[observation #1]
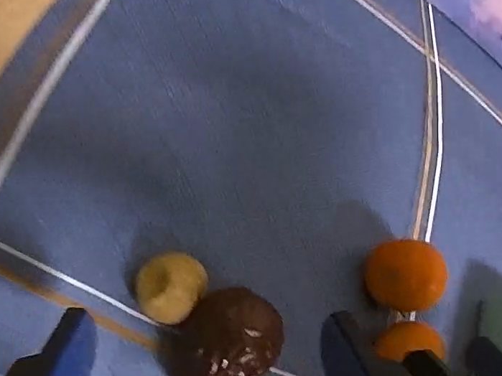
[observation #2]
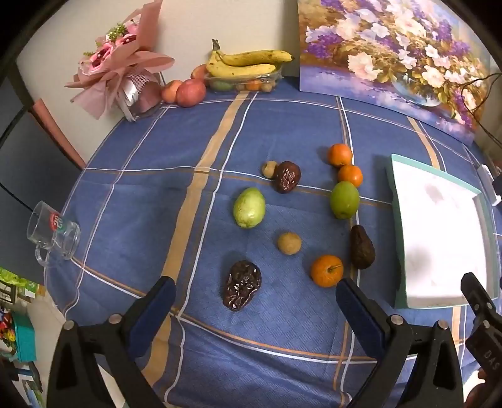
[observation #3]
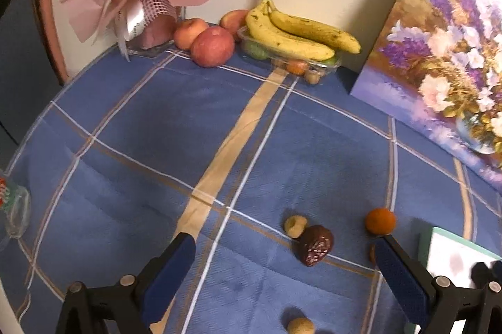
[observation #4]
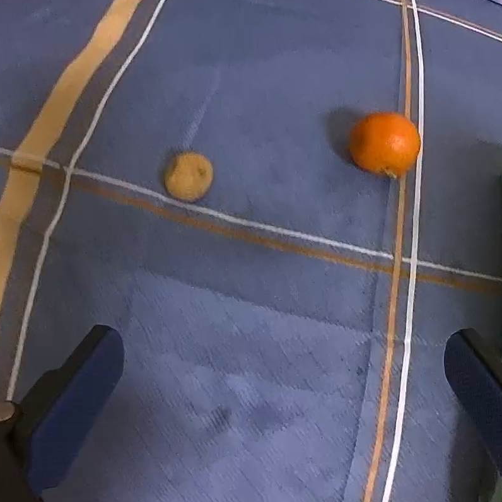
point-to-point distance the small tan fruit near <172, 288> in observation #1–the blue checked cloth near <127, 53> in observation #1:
0.10 m
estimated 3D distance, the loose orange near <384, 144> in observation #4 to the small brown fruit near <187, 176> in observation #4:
0.10 m
